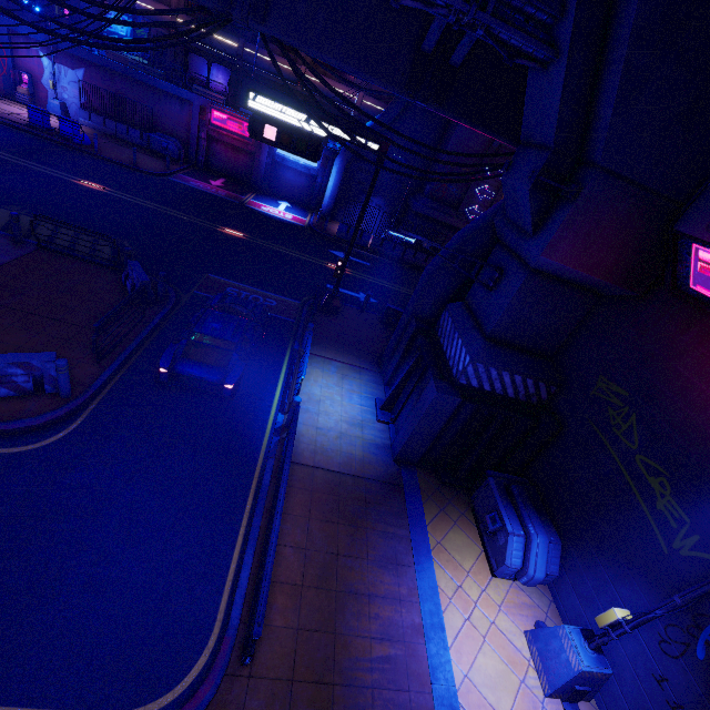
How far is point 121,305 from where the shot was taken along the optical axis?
9789 millimetres

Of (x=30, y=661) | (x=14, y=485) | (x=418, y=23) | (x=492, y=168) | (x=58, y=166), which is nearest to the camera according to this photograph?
(x=30, y=661)

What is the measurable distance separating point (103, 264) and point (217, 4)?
900 centimetres

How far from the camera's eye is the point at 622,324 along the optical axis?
28.9ft

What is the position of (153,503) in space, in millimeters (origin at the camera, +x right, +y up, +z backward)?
(-4199, -3088, -7402)

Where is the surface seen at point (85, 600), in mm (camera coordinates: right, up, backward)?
(-4434, -4050, -5852)

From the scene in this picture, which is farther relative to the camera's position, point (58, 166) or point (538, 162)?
point (58, 166)

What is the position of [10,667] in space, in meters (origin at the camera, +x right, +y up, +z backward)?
(-4.88, -4.42, -5.03)

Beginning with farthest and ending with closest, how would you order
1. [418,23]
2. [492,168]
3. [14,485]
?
[492,168] > [418,23] > [14,485]

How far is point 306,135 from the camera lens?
41.4 feet

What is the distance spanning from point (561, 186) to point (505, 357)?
4.02 meters

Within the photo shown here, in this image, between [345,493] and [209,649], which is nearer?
[209,649]

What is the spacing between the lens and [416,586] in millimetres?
7707

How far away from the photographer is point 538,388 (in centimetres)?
955

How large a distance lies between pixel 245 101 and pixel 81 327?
9.06 m

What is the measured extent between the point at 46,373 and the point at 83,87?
29.3 m

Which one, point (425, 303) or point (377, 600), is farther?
point (425, 303)

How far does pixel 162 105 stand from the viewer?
86.5 feet

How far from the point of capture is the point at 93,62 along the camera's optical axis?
24.9 metres

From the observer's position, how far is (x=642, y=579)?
689 cm

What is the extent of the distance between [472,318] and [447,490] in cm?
495

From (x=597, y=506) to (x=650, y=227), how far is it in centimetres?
614

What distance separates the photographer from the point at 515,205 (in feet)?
27.4
